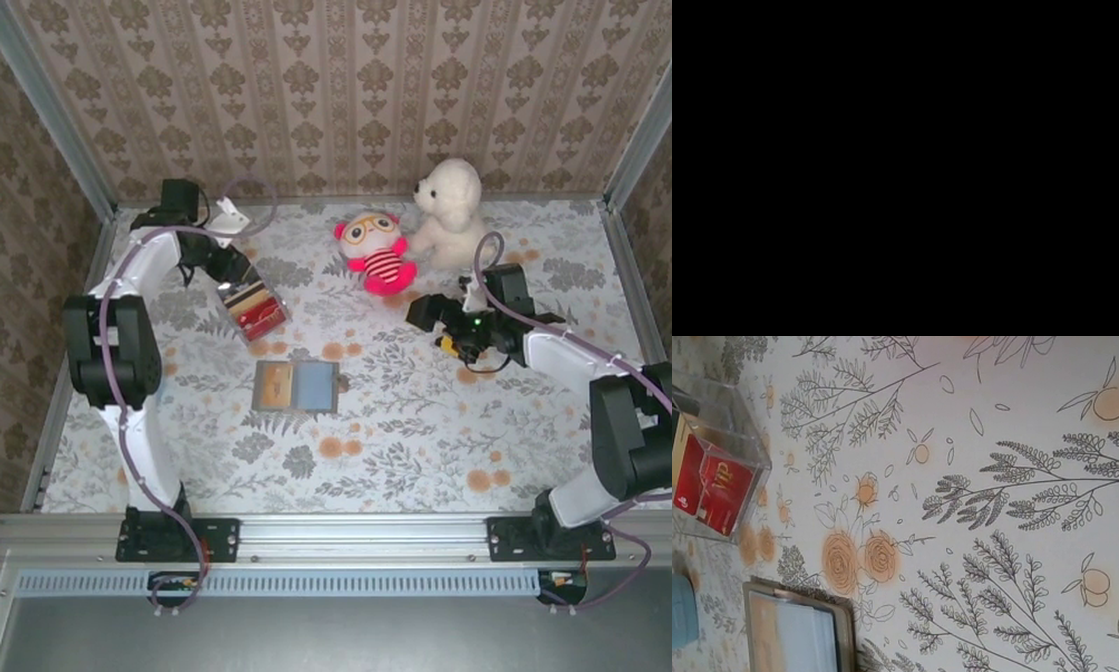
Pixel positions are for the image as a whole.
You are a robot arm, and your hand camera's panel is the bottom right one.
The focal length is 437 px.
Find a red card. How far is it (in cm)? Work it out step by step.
Location: (719, 487)
Endpoints: (702, 484), (745, 500)
Size in pixels = √((745 - 702)² + (500 - 484)²) = 46 px
True size ≈ 3.6 cm
Depth = focal length · true size / size in pixels = 437 · 3.6 / 46 = 34.2 cm
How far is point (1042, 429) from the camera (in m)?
0.162
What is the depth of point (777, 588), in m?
0.349
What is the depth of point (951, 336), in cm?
19.0
